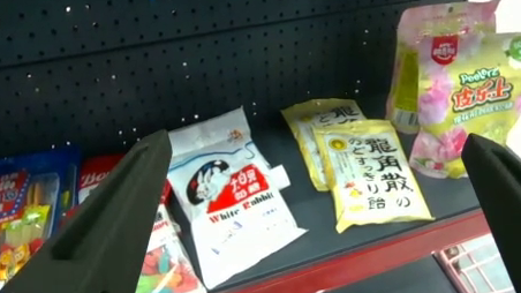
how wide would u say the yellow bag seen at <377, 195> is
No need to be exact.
123 millimetres.
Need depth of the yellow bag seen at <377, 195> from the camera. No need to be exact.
514 millimetres.
